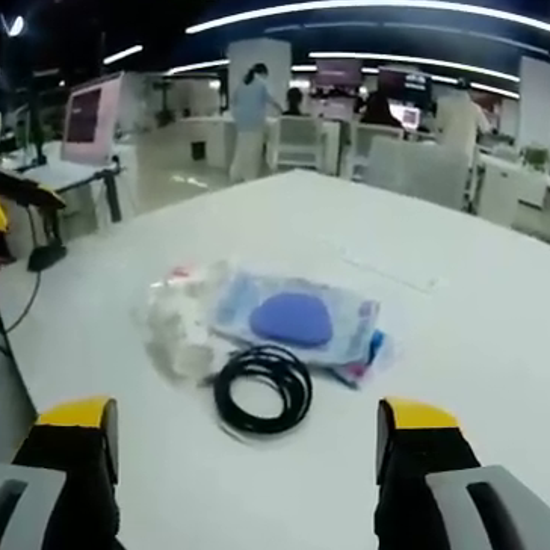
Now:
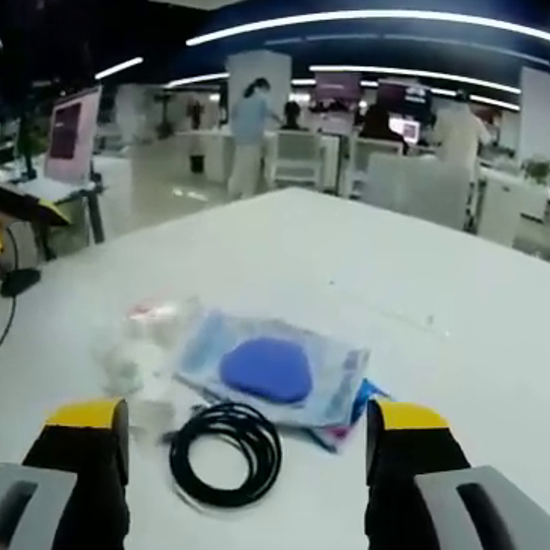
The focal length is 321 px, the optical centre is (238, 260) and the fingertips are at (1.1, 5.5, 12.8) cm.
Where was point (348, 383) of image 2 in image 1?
[364, 326]
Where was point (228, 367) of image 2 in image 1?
[257, 320]
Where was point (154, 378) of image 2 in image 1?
[196, 326]
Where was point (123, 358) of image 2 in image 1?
[165, 312]
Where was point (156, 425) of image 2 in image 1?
[197, 370]
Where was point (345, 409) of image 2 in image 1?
[363, 347]
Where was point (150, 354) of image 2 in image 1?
[190, 306]
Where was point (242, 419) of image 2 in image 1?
[275, 361]
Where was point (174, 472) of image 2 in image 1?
[218, 407]
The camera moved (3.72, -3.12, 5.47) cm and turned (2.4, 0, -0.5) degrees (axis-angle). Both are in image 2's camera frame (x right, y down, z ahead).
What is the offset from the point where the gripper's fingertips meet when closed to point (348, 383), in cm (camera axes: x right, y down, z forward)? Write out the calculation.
Same point in image 1: (364, 326)
Lens distortion: too large to triangulate
Depth ≈ 30.7 cm
Right of the camera ≈ 11.6 cm
Down from the camera ≈ 13.0 cm
From the fingertips = (right, down, depth) − fingertips = (11.6, 13.0, 30.7) − (1.1, 5.5, 12.8) = (10.5, 7.5, 17.9) cm
Would closing now pinch that exact spot? no
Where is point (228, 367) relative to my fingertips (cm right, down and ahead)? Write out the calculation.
Same point in image 1: (257, 320)
Lens distortion: too large to triangulate
Depth ≈ 37.0 cm
Right of the camera ≈ -1.1 cm
Down from the camera ≈ 13.0 cm
From the fingertips = (right, down, depth) − fingertips = (-1.1, 13.0, 37.0) − (1.1, 5.5, 12.8) = (-2.2, 7.5, 24.2) cm
Would closing now pinch that exact spot? no
